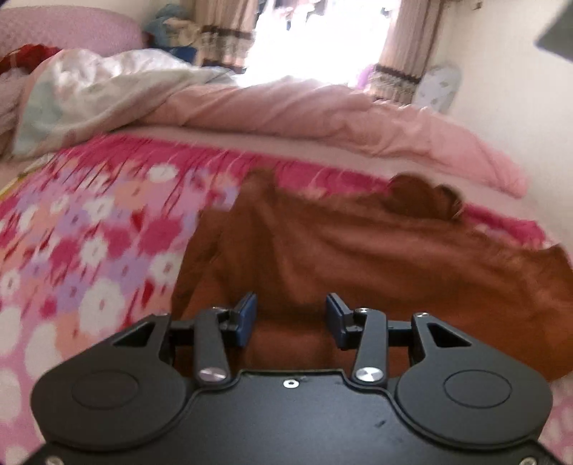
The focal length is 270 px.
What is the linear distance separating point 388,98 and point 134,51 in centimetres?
211.2

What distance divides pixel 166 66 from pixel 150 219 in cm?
135.3

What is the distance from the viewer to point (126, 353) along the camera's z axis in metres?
0.060

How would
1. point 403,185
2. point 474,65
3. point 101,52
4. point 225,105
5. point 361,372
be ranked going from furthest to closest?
point 474,65 > point 101,52 > point 225,105 > point 403,185 > point 361,372

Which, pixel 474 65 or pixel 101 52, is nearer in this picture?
pixel 101 52

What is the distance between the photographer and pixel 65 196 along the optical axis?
0.272m

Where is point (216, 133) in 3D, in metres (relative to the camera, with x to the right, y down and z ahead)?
(-0.188, -0.244, 0.612)

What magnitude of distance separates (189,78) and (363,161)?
1.787 feet

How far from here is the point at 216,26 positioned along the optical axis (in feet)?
5.394

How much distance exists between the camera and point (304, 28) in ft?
7.530

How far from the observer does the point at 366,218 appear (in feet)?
0.873

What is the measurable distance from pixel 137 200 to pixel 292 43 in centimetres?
295.4

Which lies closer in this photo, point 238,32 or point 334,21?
point 238,32

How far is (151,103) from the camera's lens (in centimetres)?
57.3

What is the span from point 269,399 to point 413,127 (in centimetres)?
91.9

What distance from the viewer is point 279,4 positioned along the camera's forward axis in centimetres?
209.6

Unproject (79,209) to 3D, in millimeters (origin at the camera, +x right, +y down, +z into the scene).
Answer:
(-274, -29, 261)

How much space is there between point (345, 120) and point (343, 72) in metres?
2.287

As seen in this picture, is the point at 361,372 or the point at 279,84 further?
the point at 279,84

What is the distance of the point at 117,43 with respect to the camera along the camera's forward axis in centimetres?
99.0

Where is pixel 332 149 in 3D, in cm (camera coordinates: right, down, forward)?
(10.6, -21.7, 67.5)

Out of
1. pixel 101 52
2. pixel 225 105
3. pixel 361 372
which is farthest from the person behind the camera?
pixel 101 52

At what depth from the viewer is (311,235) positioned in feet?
0.774
